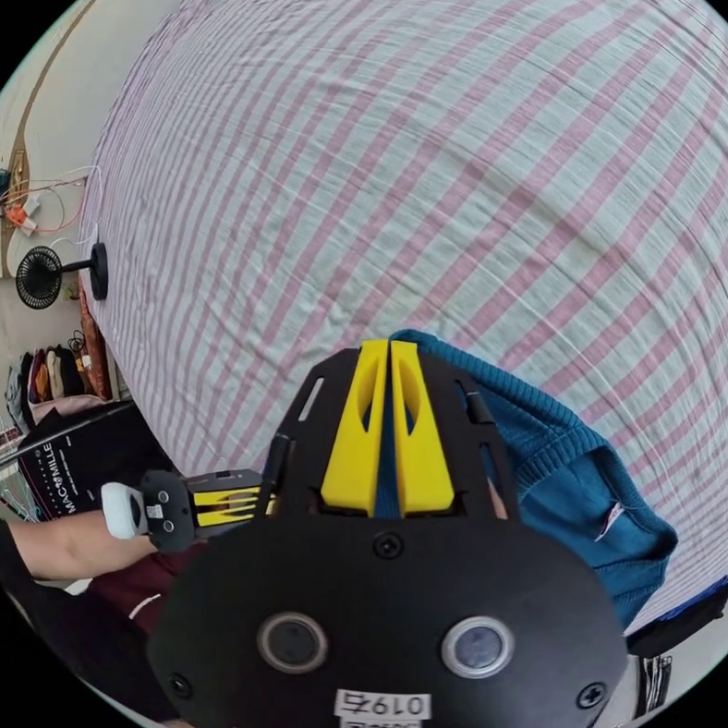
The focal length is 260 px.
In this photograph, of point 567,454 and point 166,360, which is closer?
point 567,454

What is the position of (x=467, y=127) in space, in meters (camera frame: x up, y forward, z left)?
(0.195, 0.148, -0.081)

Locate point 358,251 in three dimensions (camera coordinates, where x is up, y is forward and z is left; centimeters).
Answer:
(10.5, 23.0, 0.6)

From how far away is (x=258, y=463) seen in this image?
412mm

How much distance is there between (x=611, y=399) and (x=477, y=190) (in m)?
0.211

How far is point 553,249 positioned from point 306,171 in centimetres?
25.1

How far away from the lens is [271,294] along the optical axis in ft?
0.962

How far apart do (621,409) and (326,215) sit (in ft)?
1.092

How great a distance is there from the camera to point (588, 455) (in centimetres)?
16.8

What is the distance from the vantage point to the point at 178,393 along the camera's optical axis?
1.638 ft

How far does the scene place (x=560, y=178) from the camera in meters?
0.129

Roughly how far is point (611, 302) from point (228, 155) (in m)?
0.473

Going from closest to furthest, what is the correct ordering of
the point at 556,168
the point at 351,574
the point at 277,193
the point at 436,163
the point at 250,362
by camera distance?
the point at 351,574 → the point at 556,168 → the point at 436,163 → the point at 277,193 → the point at 250,362

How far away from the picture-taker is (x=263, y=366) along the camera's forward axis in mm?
334

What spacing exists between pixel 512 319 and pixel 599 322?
0.075 metres

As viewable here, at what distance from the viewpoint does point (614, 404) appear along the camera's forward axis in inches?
6.09

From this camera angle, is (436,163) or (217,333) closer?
(436,163)

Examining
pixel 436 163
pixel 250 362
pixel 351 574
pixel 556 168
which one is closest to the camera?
pixel 351 574

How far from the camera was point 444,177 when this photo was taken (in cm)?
17.3

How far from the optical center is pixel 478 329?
0.202 m

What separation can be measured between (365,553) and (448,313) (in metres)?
0.196

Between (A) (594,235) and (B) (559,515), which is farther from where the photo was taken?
(B) (559,515)

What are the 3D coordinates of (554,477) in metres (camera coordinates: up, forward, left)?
(-0.111, 0.189, -0.175)
